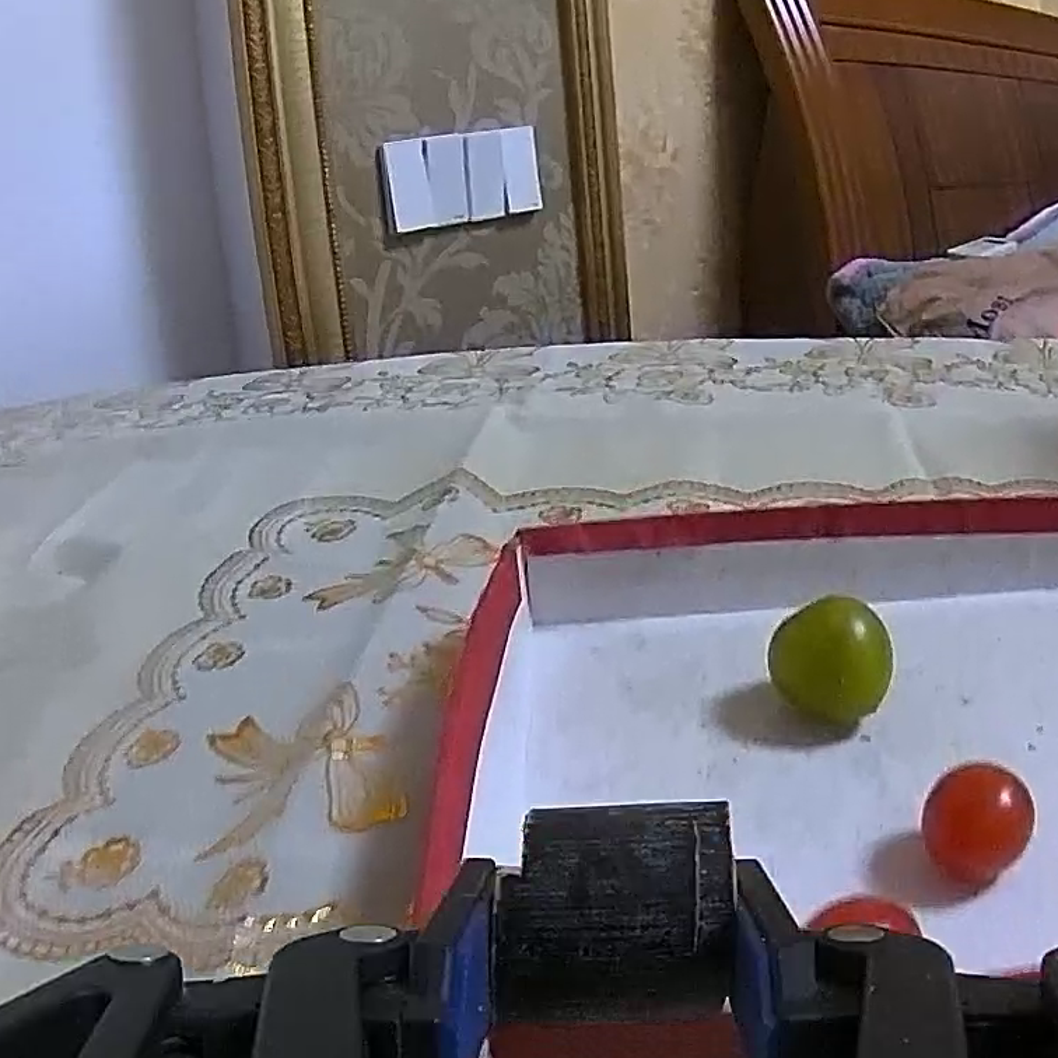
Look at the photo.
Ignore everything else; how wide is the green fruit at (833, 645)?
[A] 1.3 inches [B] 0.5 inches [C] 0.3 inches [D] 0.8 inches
A
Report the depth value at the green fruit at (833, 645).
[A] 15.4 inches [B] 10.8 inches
B
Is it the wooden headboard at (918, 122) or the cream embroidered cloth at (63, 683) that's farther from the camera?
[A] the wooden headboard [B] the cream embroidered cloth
A
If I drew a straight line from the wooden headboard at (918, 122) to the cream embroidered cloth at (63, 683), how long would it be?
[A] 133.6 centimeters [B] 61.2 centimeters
A
